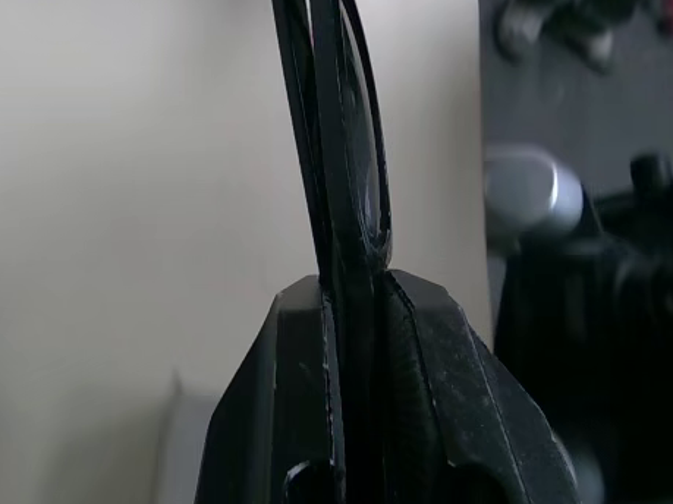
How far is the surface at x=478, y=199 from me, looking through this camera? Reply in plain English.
About 30.5 centimetres.
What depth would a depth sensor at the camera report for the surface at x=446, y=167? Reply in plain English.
Roughly 30.3 centimetres.
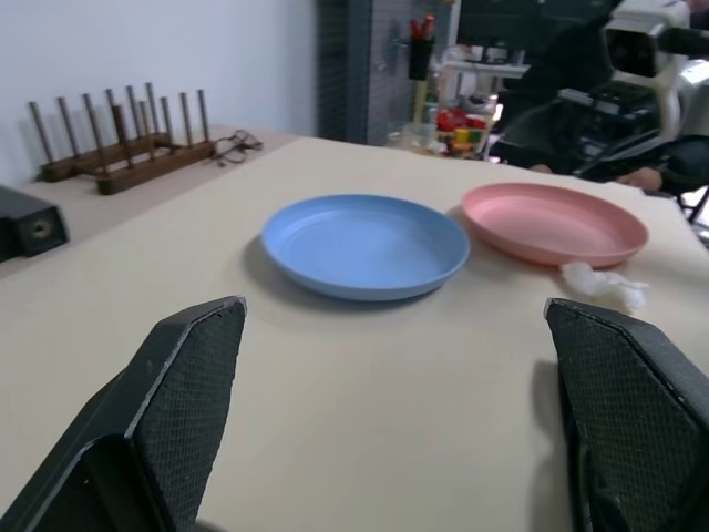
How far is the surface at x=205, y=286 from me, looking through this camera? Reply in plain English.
About 35.0 centimetres.
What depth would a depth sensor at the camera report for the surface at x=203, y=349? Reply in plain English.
Roughly 7.9 centimetres.
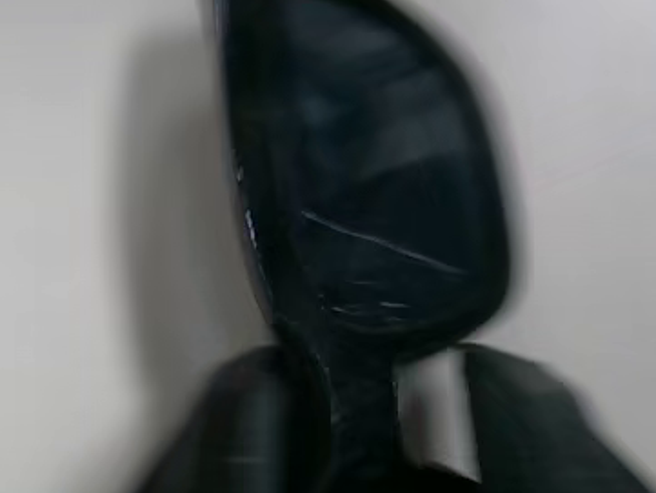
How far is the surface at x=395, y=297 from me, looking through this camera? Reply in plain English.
About 9.5 centimetres.
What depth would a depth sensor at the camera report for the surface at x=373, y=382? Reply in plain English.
Roughly 8.9 centimetres.
